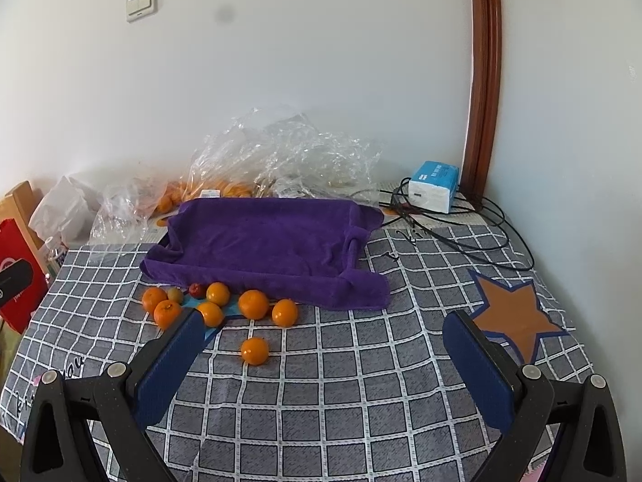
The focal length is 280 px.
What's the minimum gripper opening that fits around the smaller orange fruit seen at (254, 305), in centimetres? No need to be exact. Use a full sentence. The width across the smaller orange fruit seen at (254, 305) works out to 4 cm.
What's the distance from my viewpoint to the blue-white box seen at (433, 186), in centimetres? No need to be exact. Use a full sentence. The blue-white box seen at (433, 186) lies at roughly 52 cm from the camera.
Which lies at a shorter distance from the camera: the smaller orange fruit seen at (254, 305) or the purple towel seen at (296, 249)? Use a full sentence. Weighing the smaller orange fruit seen at (254, 305) against the purple towel seen at (296, 249) for camera distance, the nearer is the smaller orange fruit.
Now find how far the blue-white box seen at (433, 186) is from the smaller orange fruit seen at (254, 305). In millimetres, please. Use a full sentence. As the crow flies, the smaller orange fruit seen at (254, 305) to the blue-white box seen at (433, 186) is 396 mm.
